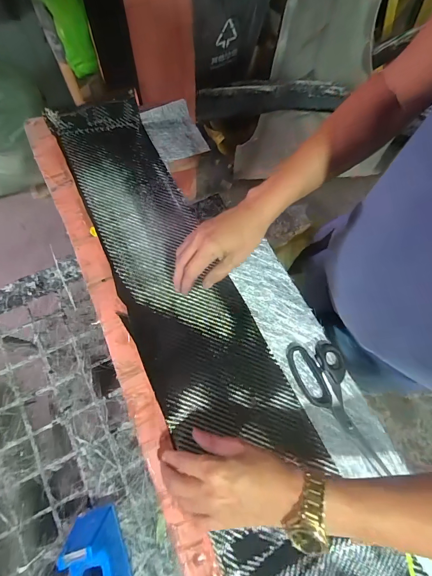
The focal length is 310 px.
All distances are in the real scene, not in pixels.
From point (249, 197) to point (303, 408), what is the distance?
30.2 cm

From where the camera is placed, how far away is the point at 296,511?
325mm

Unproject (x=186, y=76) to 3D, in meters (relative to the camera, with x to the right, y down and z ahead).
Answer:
(-0.127, -0.902, 1.179)

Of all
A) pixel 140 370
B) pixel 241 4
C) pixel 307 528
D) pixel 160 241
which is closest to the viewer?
pixel 307 528

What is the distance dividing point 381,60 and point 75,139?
133.3 cm

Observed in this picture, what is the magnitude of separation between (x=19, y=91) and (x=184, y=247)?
1.089 meters

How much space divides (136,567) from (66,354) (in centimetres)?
31.7

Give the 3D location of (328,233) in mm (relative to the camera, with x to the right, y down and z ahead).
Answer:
(210, -113, 596)

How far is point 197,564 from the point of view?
397mm

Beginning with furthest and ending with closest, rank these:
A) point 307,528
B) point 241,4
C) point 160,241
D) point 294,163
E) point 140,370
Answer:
point 241,4 → point 160,241 → point 140,370 → point 294,163 → point 307,528

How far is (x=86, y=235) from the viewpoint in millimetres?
471

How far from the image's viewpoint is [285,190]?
380mm

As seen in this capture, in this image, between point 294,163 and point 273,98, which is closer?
point 294,163

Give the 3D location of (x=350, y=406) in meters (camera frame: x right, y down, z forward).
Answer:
(0.187, 0.160, 0.482)

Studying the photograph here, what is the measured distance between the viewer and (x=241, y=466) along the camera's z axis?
0.342 meters

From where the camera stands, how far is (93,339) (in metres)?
0.524

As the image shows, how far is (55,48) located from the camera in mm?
873

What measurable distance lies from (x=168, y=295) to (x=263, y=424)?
22.3 cm

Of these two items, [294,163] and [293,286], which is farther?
[293,286]

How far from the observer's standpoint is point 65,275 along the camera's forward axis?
516mm

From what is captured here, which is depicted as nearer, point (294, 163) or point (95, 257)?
point (294, 163)

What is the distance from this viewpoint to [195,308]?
476mm

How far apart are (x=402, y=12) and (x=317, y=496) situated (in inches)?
72.01
